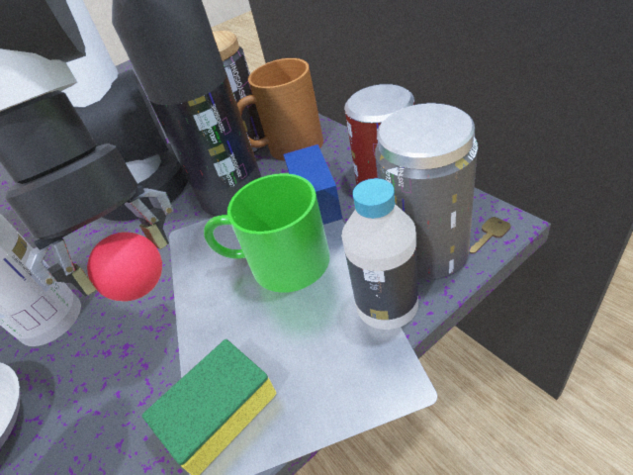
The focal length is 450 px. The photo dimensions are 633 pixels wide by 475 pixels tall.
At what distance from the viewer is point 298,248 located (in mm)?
418

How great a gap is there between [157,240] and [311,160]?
0.219 meters

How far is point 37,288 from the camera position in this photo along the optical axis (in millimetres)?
437

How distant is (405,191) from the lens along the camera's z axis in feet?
1.181

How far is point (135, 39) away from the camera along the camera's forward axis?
411mm

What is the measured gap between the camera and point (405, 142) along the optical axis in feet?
1.140

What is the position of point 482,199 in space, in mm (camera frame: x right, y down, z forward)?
(185, -43, 499)

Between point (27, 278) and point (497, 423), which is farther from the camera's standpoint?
point (497, 423)

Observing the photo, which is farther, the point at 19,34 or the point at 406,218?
the point at 406,218

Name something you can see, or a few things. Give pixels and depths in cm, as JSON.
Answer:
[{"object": "bottle", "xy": [381, 256], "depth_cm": 33.7}, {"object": "jar", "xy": [431, 180], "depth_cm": 34.4}, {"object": "mug", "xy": [285, 107], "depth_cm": 56.2}, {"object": "block", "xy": [318, 177], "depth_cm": 49.8}]

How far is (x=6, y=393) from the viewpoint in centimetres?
41.9

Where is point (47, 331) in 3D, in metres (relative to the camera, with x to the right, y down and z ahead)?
(-0.276, 0.096, 0.460)

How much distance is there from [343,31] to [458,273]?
676mm

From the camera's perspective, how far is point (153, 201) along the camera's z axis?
1.235ft

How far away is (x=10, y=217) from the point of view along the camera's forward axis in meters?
0.652

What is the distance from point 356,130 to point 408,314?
0.201m

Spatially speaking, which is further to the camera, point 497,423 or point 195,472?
point 497,423

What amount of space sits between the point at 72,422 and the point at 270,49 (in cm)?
104.8
